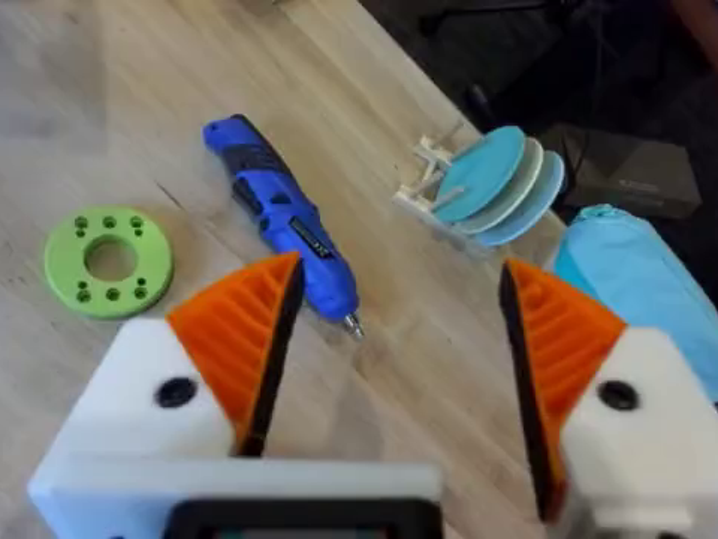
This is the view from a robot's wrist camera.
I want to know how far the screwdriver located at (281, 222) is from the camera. about 47.8 centimeters
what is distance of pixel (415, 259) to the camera about 56.9 centimeters
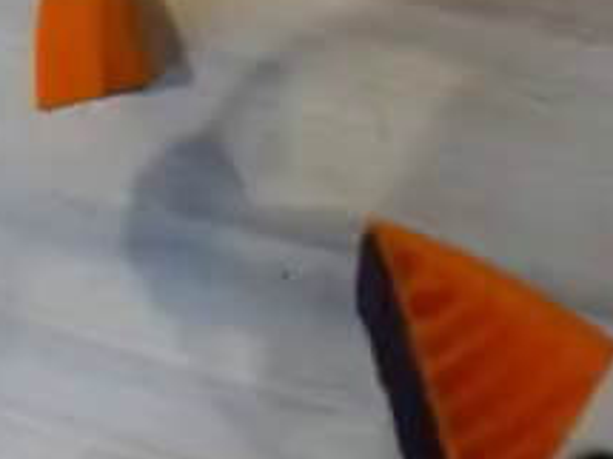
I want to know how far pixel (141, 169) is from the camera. about 37.6 centimeters
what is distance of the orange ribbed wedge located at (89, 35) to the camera about 32.7 centimeters
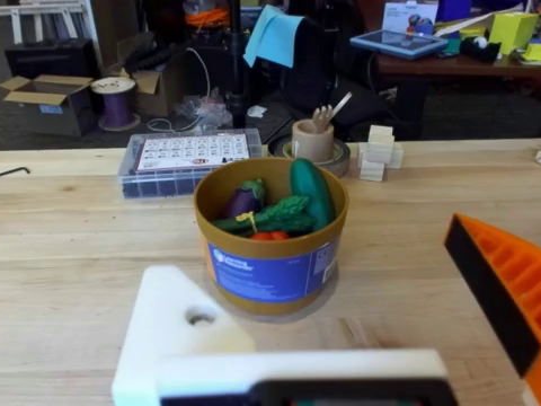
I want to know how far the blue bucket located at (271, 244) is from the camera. about 32.8 centimeters
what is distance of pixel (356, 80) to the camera about 203.9 centimeters
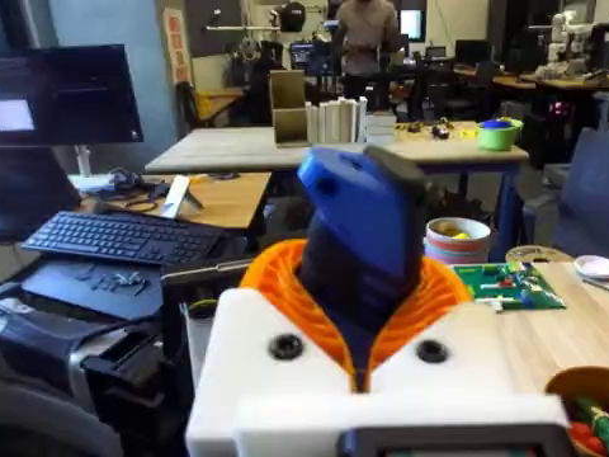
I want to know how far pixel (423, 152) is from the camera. about 181.2 centimeters
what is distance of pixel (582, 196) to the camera about 160.8 centimeters
